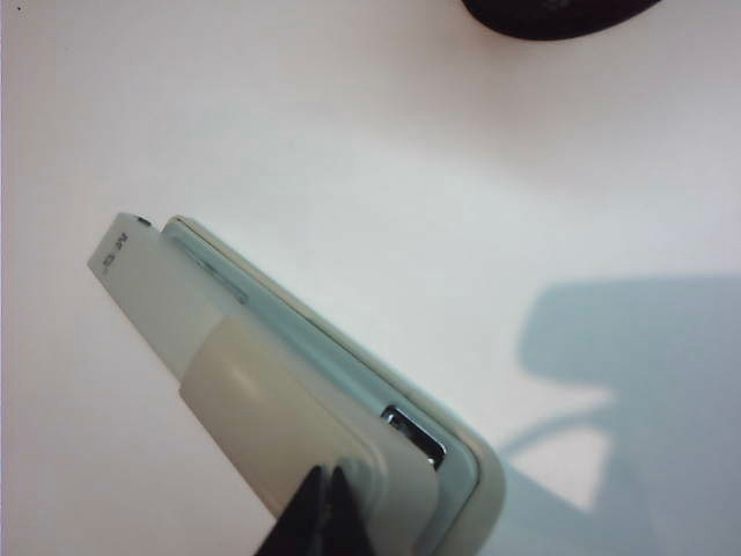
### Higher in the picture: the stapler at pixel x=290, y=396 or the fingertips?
the stapler at pixel x=290, y=396

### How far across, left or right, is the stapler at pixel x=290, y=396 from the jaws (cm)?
left 1.1 centimetres

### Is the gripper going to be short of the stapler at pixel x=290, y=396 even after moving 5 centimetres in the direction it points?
nope

